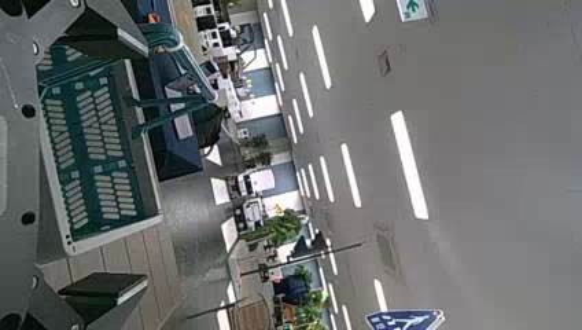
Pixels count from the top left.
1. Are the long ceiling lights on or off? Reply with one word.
On
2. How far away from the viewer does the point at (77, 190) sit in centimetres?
38.5
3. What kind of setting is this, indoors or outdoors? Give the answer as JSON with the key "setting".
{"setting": "indoors"}
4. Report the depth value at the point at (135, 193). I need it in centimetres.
39.1
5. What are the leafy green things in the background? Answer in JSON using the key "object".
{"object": "plants"}
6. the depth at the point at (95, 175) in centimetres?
38.9
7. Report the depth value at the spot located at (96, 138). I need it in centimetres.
38.9
